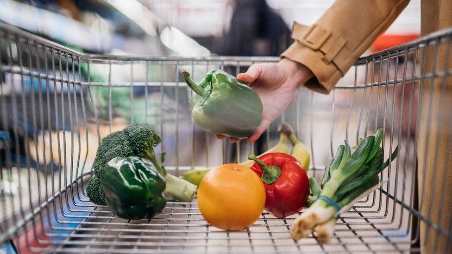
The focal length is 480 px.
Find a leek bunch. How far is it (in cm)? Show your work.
Pixel: (341, 186)
Edges: (296, 239), (382, 129)
Size in pixels = sqrt((382 - 296)**2 + (239 - 129)**2) = 140 px
Real size ~ 18.2 cm
Depth = focal length * real size / size in pixels = 480 * 18.2 / 140 = 62.4 cm
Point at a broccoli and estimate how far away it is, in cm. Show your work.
Pixel: (134, 147)
Edges: (97, 150), (195, 185)
Size in pixels = sqrt((195 - 97)**2 + (185 - 150)**2) = 104 px
Real size ~ 15.5 cm
Depth = focal length * real size / size in pixels = 480 * 15.5 / 104 = 71.5 cm
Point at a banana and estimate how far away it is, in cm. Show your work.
Pixel: (276, 148)
Edges: (184, 179), (286, 142)
Size in pixels = sqrt((286 - 184)**2 + (179 - 142)**2) = 109 px
Real size ~ 18.6 cm
Depth = focal length * real size / size in pixels = 480 * 18.6 / 109 = 81.9 cm
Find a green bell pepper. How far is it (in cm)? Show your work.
Pixel: (224, 105)
Edges: (183, 76), (258, 125)
Size in pixels = sqrt((258 - 183)**2 + (125 - 76)**2) = 90 px
Real size ~ 13.0 cm
Depth = focal length * real size / size in pixels = 480 * 13.0 / 90 = 69.3 cm
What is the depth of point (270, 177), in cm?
69.6
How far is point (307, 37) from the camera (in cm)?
72.9
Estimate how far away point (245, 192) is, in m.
0.604
